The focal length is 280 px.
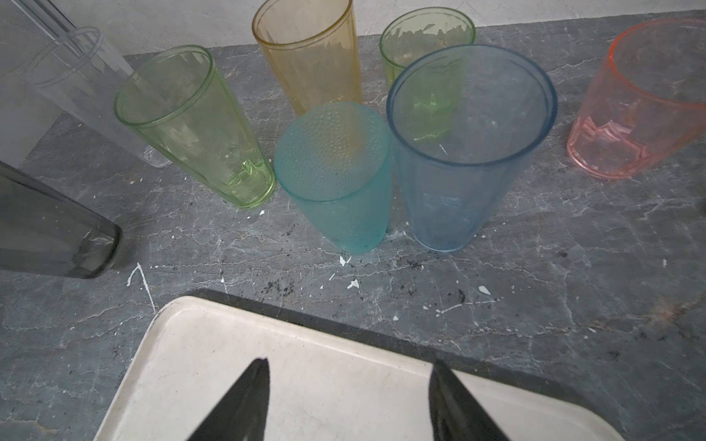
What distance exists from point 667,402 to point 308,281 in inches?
10.50

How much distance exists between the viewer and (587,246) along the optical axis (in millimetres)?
235

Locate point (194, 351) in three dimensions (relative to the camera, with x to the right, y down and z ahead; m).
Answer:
(-0.147, 0.114, 0.257)

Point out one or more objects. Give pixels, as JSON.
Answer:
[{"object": "blue glass", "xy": [463, 158]}, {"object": "teal glass", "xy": [333, 181]}, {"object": "clear glass", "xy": [85, 86]}]

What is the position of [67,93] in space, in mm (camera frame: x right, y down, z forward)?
(-282, -118, 263)

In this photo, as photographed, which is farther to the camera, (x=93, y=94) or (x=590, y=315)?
(x=93, y=94)

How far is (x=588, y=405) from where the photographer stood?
0.635ft

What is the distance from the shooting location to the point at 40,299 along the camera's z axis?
321mm

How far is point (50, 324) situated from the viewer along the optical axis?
0.995 feet

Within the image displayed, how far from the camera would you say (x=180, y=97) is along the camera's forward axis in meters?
0.245

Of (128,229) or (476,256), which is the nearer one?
(476,256)

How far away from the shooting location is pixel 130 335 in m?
0.279

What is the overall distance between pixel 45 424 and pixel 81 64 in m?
0.323

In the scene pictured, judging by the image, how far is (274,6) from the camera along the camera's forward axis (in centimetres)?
23.3

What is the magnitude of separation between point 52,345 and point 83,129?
34.8 centimetres

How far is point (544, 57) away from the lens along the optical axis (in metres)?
0.330

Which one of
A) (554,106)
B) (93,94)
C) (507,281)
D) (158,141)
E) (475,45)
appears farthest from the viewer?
(93,94)

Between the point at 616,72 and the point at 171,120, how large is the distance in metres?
0.312
